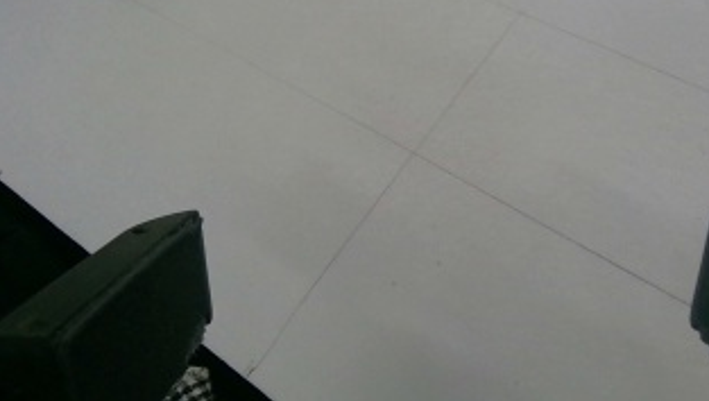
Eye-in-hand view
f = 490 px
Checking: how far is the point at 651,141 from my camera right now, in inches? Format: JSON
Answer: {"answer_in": 7.6}
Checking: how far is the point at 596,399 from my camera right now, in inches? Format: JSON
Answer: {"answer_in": 6.2}
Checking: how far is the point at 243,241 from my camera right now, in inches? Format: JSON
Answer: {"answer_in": 8.1}
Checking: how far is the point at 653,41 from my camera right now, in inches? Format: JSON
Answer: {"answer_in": 8.4}
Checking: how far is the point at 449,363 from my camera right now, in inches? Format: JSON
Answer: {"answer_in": 6.7}
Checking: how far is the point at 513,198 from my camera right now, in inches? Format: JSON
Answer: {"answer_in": 7.6}
